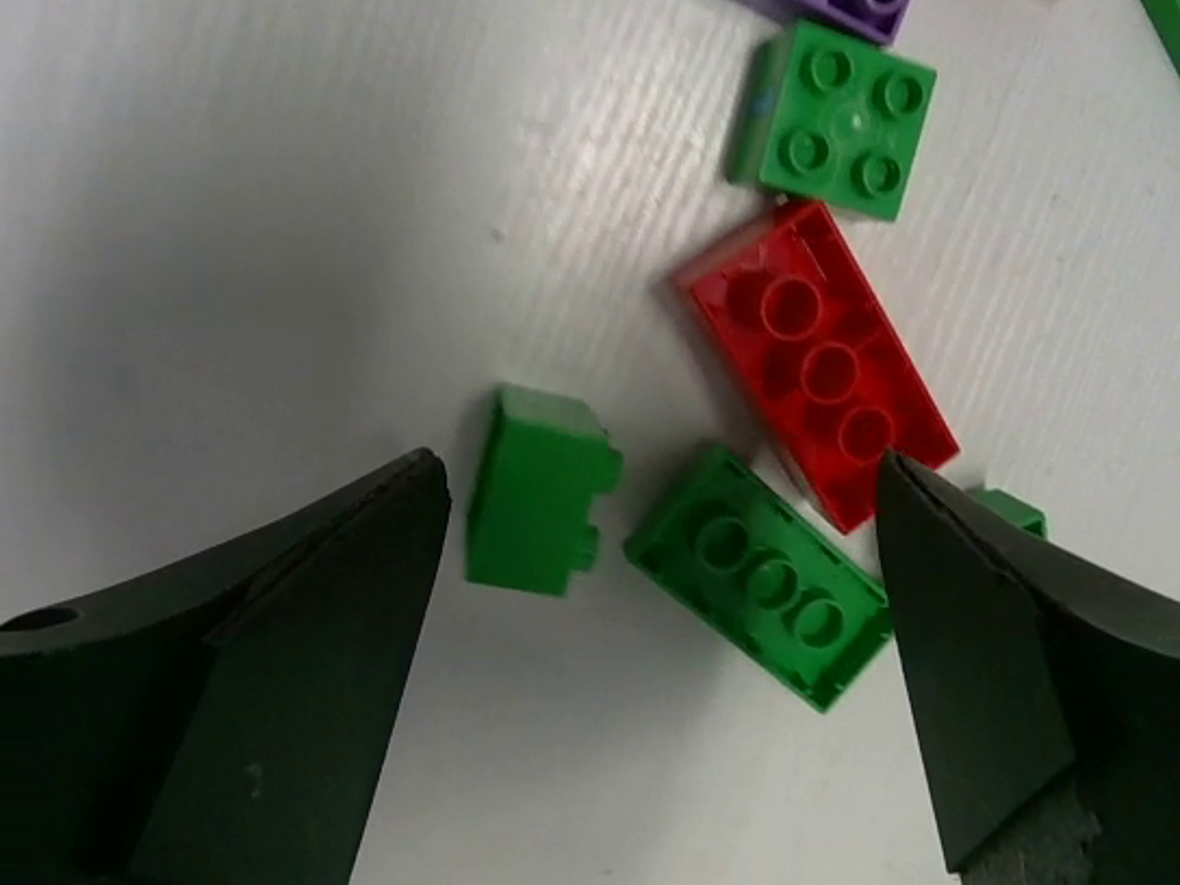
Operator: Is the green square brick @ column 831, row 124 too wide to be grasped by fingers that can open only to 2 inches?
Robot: No
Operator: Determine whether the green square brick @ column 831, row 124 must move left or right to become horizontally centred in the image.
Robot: Left
